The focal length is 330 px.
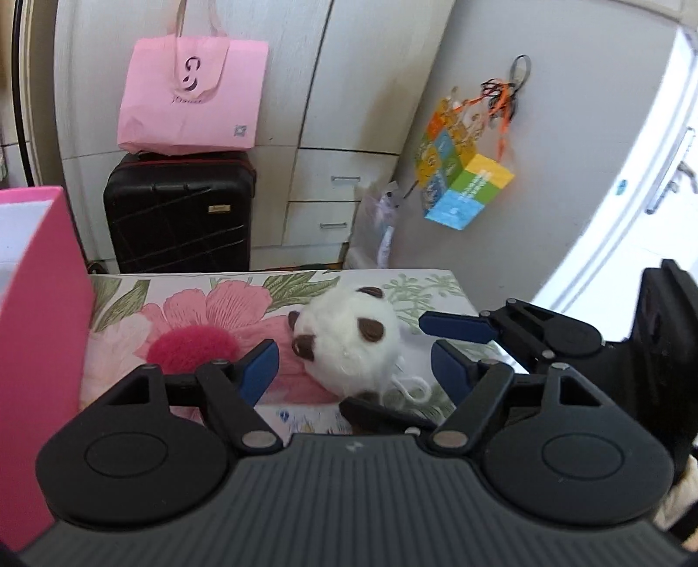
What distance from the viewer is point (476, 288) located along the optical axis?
736 mm

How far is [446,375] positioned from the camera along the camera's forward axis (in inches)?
4.95

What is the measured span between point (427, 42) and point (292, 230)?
0.75m

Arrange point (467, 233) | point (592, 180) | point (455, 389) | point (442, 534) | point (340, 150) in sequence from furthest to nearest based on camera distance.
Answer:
point (340, 150) > point (467, 233) > point (592, 180) > point (455, 389) > point (442, 534)

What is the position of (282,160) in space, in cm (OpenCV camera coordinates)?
(-20.0, -31.4, 88.5)

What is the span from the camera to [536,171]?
556mm

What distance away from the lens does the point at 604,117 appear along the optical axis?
390 millimetres

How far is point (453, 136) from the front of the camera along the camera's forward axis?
643 millimetres

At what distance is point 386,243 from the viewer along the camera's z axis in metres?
1.03

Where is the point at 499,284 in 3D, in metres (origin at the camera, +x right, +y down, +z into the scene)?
(0.324, 0.032, 0.666)

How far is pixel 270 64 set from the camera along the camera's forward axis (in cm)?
67.3

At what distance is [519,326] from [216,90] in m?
0.69

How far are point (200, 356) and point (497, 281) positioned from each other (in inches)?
25.33

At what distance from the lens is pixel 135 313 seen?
0.729 feet

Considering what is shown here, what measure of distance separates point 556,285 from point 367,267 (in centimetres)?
68.2

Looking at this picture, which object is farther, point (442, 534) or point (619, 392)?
point (619, 392)

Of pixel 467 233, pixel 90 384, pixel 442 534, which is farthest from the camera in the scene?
pixel 467 233

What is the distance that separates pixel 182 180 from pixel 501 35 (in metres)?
0.83

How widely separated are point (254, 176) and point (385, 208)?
1.467 feet

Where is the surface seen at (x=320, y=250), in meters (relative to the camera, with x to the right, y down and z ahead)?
(-0.115, -0.071, 1.211)

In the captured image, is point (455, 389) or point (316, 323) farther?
point (316, 323)

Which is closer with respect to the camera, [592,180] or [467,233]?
[592,180]

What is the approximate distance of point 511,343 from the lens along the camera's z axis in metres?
0.19
